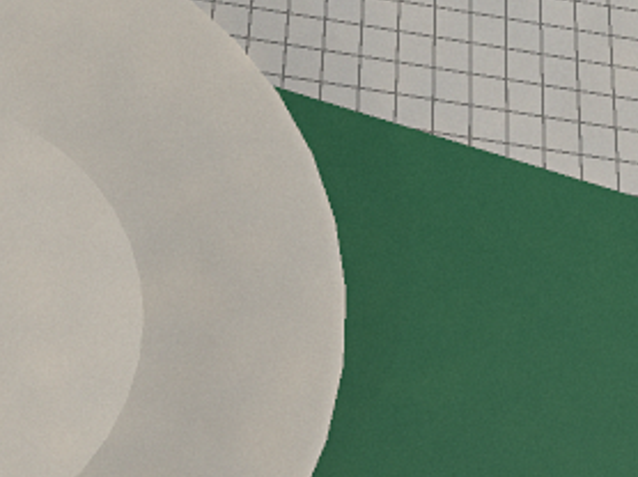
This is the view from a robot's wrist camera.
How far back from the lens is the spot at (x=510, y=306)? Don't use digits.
two hundred seventy-three millimetres

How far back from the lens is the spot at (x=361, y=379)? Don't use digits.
two hundred fifty-six millimetres

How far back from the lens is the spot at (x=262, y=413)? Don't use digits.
two hundred twenty-eight millimetres

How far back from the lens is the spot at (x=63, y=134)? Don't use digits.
two hundred sixty-two millimetres

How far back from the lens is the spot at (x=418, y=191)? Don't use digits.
two hundred eighty-two millimetres

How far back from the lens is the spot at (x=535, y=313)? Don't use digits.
two hundred seventy-four millimetres

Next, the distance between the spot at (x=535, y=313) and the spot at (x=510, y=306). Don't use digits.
six millimetres

